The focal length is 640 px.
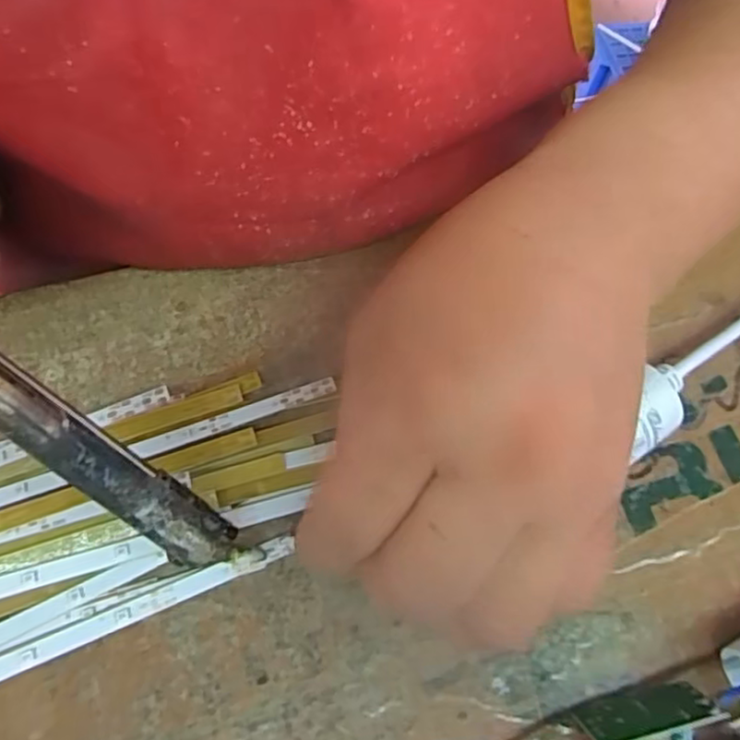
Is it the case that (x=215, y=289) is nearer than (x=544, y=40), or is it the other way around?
(x=544, y=40)

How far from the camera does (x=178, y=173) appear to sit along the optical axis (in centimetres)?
19.7

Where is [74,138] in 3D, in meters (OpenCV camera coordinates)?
(-0.097, -0.077, 0.202)

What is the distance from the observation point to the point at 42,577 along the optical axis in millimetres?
195

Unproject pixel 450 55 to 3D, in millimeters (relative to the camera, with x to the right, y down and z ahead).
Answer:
(25, -99, 189)

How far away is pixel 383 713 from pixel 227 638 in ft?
0.165

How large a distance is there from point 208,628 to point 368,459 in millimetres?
93

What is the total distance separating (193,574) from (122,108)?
0.480ft

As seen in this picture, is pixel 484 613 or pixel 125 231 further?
pixel 125 231

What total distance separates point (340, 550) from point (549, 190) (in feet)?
0.347

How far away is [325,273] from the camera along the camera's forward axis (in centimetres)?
24.9

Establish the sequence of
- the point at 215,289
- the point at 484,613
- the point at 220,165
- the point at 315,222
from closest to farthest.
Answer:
1. the point at 484,613
2. the point at 220,165
3. the point at 315,222
4. the point at 215,289

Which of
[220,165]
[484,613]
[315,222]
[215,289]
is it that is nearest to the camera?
[484,613]

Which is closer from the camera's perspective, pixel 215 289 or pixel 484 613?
pixel 484 613

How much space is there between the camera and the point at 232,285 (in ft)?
0.803

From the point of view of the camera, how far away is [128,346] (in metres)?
0.234

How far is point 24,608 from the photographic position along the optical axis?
0.649 feet

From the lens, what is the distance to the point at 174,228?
219 mm

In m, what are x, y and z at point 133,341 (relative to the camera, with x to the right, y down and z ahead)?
(-0.086, -0.012, 0.234)

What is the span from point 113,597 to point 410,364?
0.406ft

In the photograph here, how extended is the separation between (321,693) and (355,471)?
0.085 meters

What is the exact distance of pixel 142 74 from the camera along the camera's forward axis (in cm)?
18.3

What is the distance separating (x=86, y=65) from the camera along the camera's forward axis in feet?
0.612
